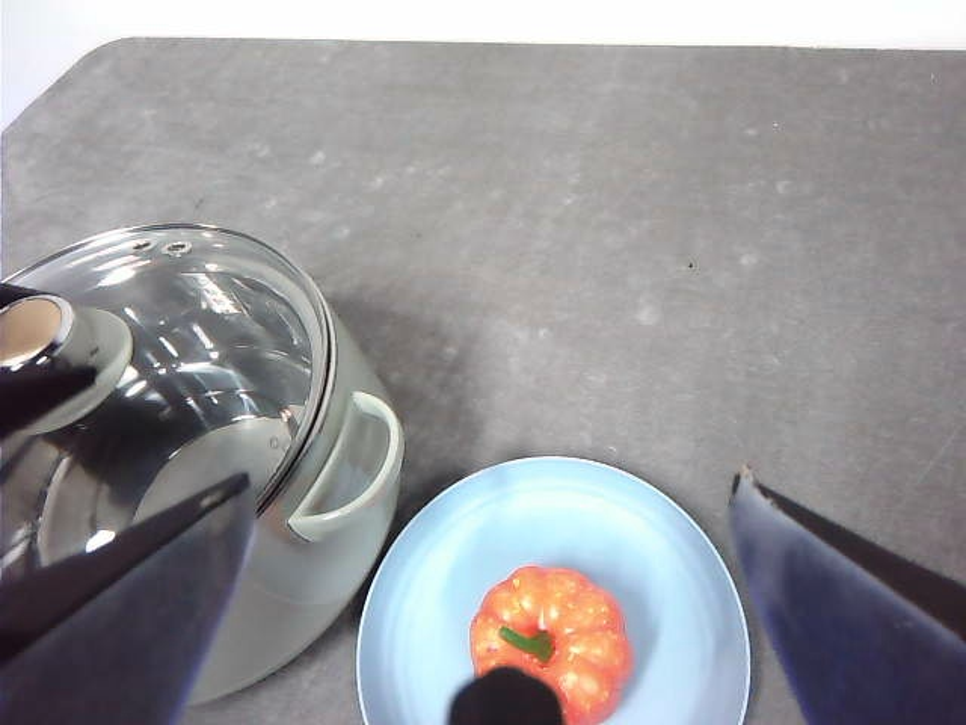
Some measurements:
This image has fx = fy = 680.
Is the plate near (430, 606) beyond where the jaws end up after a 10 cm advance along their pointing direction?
Yep

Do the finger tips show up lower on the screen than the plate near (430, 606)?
Nope

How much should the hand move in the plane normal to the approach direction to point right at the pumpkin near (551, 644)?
Right: 2.7 cm, down: 16.5 cm

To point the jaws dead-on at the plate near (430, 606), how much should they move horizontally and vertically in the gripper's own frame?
Left: 3.6 cm, down: 20.0 cm

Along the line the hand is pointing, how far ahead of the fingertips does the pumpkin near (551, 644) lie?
13.2 cm

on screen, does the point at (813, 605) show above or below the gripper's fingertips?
Below

